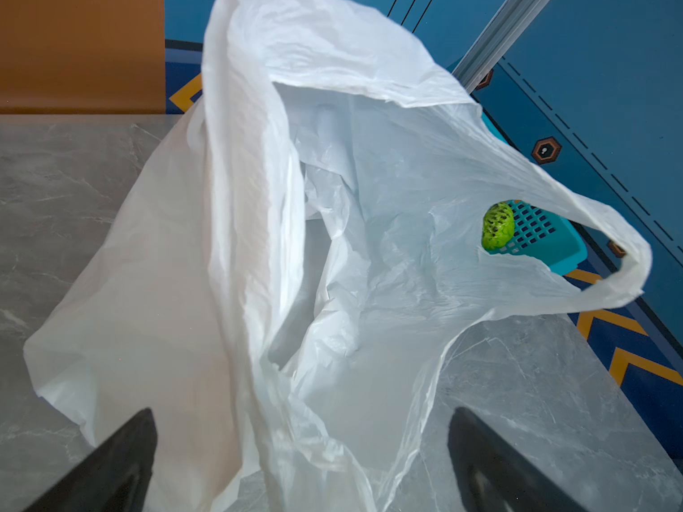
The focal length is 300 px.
Distance from the surface at (413,78) to the surface at (581,70)? Approx. 56.8 centimeters.
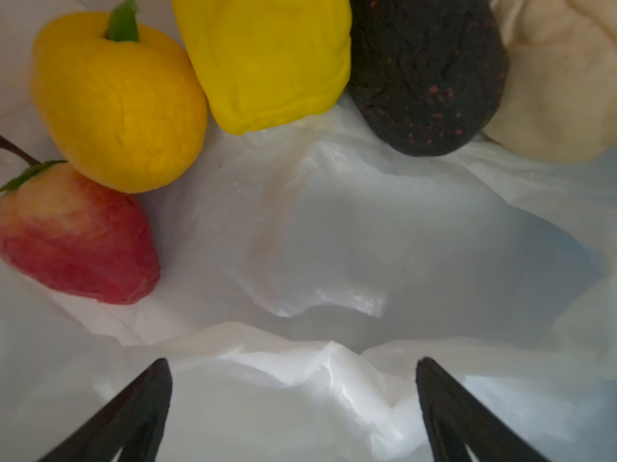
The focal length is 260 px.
Distance from the surface at (128,350) to the surface at (386,172)? Approx. 18.3 centimeters.
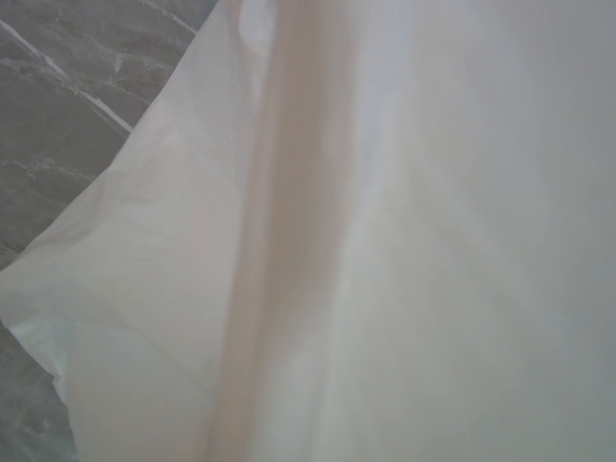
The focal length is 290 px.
Distance from the surface at (38,171) to the surface at (74,19)? Approx. 13.6 centimeters.
